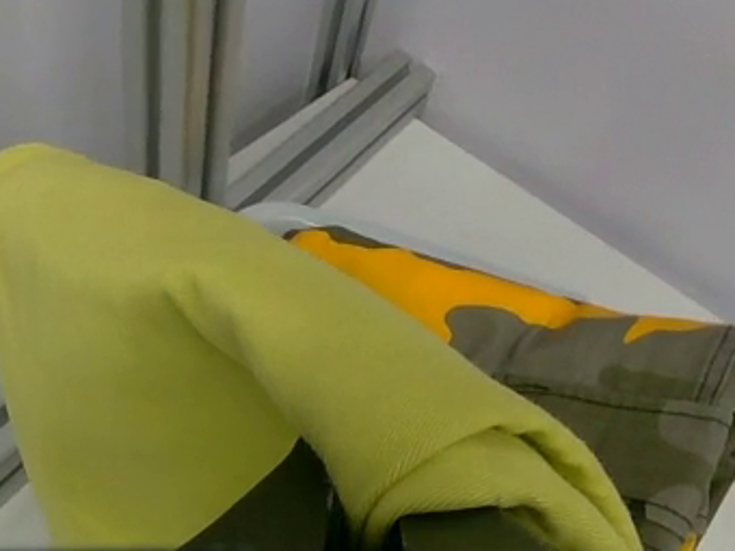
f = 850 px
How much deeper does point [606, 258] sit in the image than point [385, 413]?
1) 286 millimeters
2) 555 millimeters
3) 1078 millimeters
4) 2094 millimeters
2)
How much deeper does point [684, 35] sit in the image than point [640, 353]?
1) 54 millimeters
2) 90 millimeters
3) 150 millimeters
3)
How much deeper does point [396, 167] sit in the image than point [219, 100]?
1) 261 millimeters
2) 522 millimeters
1)
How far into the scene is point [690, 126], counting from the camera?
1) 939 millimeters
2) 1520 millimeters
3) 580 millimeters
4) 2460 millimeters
3)
